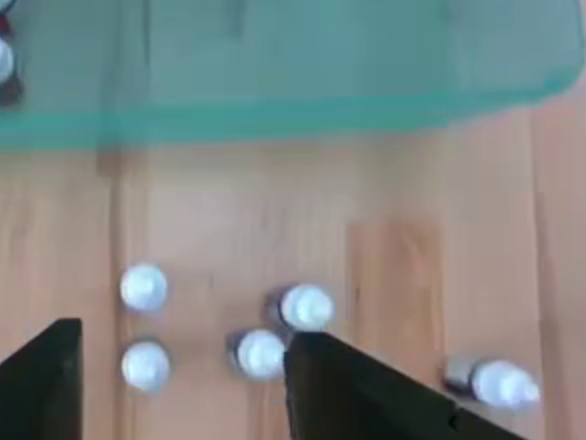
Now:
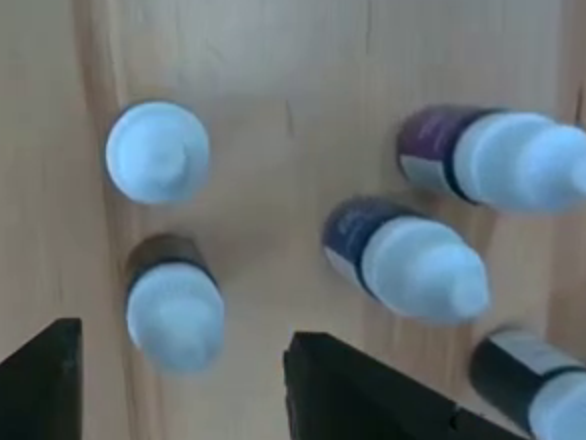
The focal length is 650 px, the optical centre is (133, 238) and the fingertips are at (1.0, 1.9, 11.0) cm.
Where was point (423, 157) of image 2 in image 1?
[272, 306]
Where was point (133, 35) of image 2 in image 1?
[137, 235]
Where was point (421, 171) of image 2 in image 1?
[272, 313]
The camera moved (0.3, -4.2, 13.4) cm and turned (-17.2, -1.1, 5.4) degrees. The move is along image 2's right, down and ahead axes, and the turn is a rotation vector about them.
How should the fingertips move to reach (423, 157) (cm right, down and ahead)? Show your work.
Match in image 1: (272, 306)
Lens distortion: small
Corrected for the turn = (272, 306) rotated by (17.2, 1.1, -5.4) degrees = (284, 95)
Shift in x = 284 - 423 = -139 px
Pixels from centre = 284 - 133 = 151 px
Depth = (focal length · move right - pixels from centre · move ahead) / shift = (650 · 0.3 - 151 · 13.4) / (-139) = (195 - 2023.4) / (-139) = -1828.4 / (-139) = 13.2 cm
Right of the camera = (x - centre x) · depth / focal length = (423 - 133) · 13.2 / 650 = 5.9 cm
Down from the camera = (y - centre y) · depth / focal length = (157 - 238) · 13.2 / 650 = -1.6 cm
From the fingertips = (right, down, depth) - fingertips = (5.9, -1.6, 13.2) - (1.0, 1.9, 11.0) = (4.9, -3.5, 2.2) cm
Between the fingers? no
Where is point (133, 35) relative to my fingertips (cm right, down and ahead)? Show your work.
Match in image 1: (137, 235)
Lens distortion: small
Corrected for the turn = (137, 235) rotated by (17.2, 1.1, -5.4) degrees = (140, 33)
Shift in x = 140 - 133 = 7 px, too small to triangulate
Depth by eye ≈ 13.6 cm
Right of the camera = (x - centre x) · depth / focal length = (133 - 133) · 13.6 / 650 = 0.0 cm
Down from the camera = (y - centre y) · depth / focal length = (35 - 238) · 13.6 / 650 = -4.2 cm
From the fingertips = (right, down, depth) - fingertips = (0.0, -4.2, 13.6) - (1.0, 1.9, 11.0) = (-1.0, -6.1, 2.6) cm
Between the fingers? no
